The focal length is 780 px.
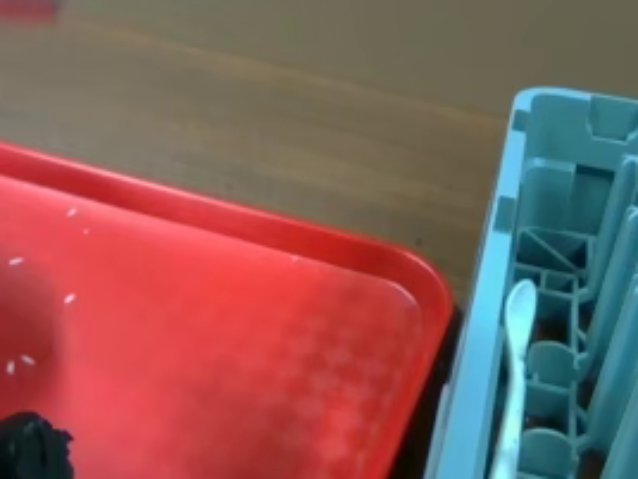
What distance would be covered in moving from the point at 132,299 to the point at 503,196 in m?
0.194

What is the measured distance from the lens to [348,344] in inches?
14.84

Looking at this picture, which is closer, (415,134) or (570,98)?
(570,98)

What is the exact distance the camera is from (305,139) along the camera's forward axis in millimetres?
561

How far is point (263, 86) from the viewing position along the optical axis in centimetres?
63.7

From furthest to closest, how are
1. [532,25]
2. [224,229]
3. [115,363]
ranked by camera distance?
[532,25] → [224,229] → [115,363]

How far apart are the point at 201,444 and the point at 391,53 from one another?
1.319 feet

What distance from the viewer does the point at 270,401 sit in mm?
345

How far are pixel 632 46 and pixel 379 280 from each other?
0.954 feet

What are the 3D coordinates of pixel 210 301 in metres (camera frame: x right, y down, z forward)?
(-0.052, 0.030, 0.400)

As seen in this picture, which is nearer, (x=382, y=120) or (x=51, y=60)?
(x=382, y=120)

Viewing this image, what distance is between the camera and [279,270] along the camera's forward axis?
424mm

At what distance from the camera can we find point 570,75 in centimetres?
57.8

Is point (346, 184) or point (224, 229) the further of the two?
point (346, 184)

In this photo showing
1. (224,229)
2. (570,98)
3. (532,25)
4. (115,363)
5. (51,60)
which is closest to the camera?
(115,363)

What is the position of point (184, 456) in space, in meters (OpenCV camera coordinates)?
(-0.051, 0.084, 0.320)

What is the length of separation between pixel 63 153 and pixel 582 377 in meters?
0.357

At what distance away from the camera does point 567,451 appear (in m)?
0.302

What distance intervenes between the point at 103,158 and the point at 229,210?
0.397 ft

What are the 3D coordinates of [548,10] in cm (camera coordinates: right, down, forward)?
(17.5, -17.4, 56.0)

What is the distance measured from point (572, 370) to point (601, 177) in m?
0.123

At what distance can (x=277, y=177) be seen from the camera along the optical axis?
0.513 metres

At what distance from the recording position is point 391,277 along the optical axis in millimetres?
417
